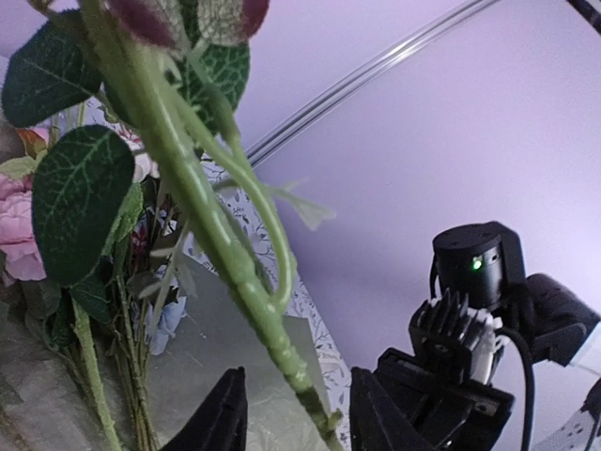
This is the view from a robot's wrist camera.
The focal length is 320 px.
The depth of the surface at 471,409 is 6 inches.
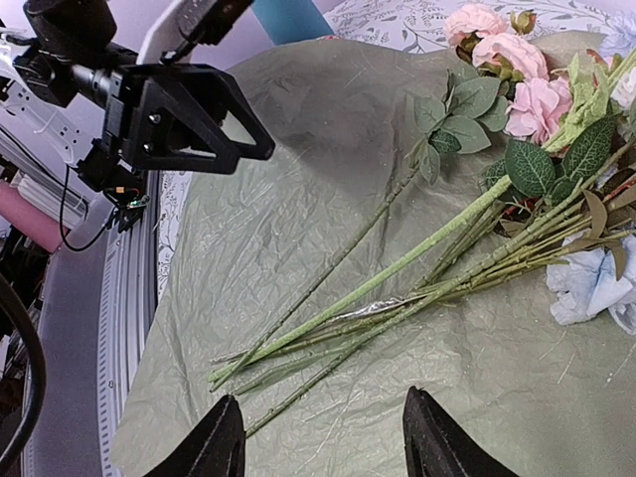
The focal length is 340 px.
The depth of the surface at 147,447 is 11 inches.
